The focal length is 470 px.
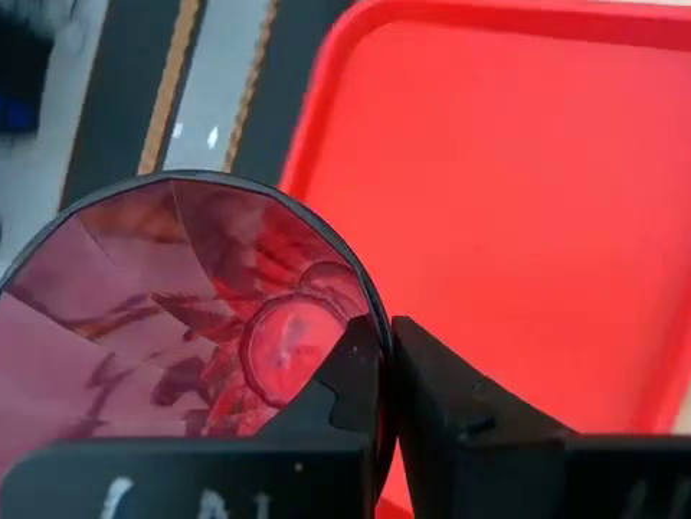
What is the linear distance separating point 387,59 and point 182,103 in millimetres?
1419

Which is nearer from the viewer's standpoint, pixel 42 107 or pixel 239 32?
pixel 239 32

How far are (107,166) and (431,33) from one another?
1899 millimetres

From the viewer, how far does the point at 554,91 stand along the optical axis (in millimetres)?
380

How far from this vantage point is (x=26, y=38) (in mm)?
2243

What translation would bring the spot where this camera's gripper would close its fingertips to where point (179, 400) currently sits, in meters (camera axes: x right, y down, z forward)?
(-0.060, 0.023, 0.033)

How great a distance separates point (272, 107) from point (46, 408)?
0.432 metres

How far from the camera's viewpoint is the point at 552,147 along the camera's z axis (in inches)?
14.91

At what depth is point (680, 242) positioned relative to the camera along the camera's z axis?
338 millimetres

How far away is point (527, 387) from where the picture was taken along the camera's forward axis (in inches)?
14.74

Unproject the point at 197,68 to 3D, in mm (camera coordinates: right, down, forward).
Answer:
(-519, -669, 1625)

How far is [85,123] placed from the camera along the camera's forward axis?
204.6cm

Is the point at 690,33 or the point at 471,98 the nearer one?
the point at 690,33

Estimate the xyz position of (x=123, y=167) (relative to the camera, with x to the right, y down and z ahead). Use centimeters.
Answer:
(-92.7, -38.0, 191.8)

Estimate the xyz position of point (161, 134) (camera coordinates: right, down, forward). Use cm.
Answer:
(-71.0, -48.0, 178.6)

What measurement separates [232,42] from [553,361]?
153.1cm

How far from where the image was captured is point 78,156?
2.049 m

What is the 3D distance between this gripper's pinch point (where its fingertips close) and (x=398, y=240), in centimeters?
32.4

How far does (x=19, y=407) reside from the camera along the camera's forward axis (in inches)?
4.71

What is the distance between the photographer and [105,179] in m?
1.958

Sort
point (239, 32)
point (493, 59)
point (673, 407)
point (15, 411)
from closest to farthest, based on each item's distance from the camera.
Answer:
point (15, 411) → point (673, 407) → point (493, 59) → point (239, 32)

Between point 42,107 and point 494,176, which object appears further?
point 42,107

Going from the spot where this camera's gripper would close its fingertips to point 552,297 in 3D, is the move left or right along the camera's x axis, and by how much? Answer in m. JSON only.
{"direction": "right", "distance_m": 0.156}

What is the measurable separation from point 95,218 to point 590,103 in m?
0.374

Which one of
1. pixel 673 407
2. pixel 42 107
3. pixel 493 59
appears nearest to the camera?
pixel 673 407

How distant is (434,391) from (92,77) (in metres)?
2.419

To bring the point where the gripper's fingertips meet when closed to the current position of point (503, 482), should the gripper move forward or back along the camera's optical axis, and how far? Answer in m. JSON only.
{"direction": "back", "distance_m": 0.063}
